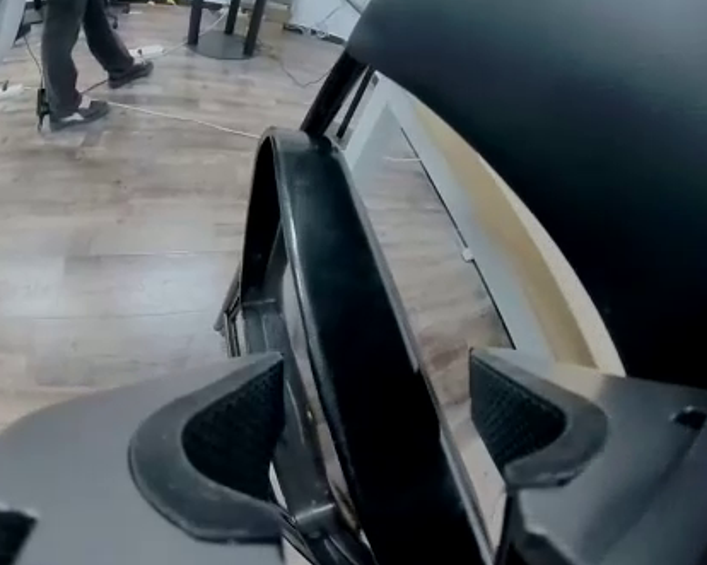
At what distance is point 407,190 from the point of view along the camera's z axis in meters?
1.412

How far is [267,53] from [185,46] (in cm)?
61.9

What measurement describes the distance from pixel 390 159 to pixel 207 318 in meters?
1.328

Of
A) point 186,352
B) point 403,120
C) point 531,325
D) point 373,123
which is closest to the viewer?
point 531,325

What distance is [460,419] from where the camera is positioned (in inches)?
36.86

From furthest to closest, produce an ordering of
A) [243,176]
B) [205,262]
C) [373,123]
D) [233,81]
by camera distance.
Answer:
1. [233,81]
2. [243,176]
3. [205,262]
4. [373,123]

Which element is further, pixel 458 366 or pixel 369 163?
pixel 458 366

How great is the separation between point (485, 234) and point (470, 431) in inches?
40.50

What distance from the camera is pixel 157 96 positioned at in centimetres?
95.0

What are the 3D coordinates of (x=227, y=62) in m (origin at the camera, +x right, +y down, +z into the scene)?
(-0.892, -1.411, 1.264)

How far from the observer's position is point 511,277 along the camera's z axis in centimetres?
19.0

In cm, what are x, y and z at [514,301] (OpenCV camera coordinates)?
(13.4, 2.0, 19.3)

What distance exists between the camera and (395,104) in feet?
0.982

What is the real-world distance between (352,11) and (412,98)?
9.680ft

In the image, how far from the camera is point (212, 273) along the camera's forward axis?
2.637 ft

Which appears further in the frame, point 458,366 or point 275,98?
point 275,98

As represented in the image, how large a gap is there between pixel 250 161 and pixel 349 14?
93.08 inches

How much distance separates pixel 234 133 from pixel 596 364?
140.8 cm

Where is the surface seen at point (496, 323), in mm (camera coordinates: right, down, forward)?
(735, 236, 1239)

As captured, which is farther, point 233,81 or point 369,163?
point 233,81

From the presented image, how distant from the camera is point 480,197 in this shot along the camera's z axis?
0.199 m

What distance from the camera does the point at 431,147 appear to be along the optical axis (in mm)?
246

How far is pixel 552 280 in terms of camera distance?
0.513ft
